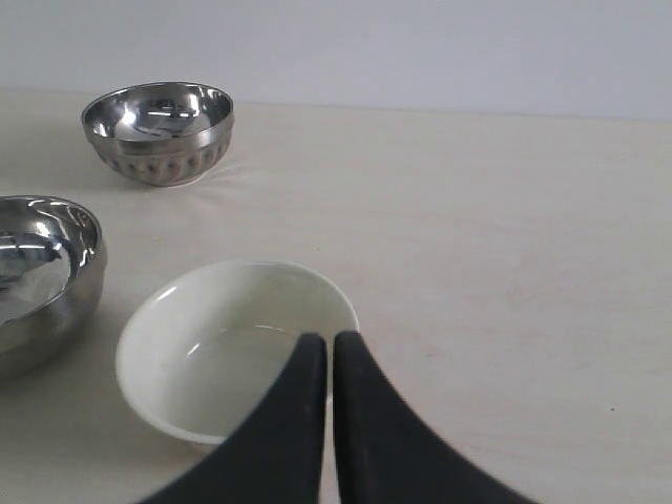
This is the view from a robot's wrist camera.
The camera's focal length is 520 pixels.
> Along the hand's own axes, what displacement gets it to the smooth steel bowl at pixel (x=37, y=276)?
19.9 centimeters left, 8.1 centimeters down and 22.4 centimeters forward
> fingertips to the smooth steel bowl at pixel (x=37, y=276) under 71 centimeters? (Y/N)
Y
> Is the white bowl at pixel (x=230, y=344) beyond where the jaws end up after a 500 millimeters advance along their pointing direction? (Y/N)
N
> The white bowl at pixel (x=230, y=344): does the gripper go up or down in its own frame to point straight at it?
down
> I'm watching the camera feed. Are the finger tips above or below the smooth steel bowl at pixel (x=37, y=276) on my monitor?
below
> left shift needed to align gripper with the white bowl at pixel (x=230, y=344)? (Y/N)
Y
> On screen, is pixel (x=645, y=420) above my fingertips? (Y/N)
N
